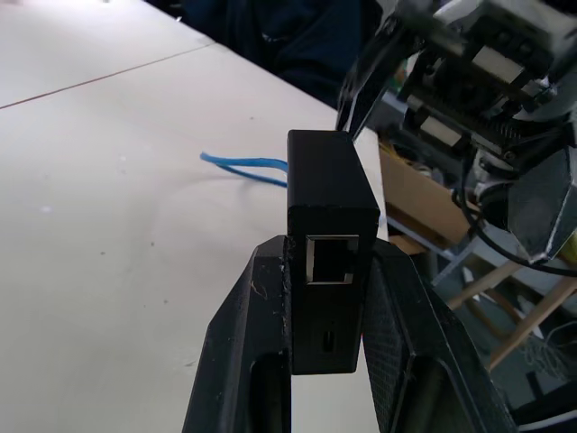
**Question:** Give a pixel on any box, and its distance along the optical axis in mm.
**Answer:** column 328, row 225, 79 mm

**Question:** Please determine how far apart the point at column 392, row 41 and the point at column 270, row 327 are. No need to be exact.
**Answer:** Best guess: 120 mm.

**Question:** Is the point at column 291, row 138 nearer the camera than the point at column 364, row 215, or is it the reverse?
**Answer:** The point at column 364, row 215 is closest.

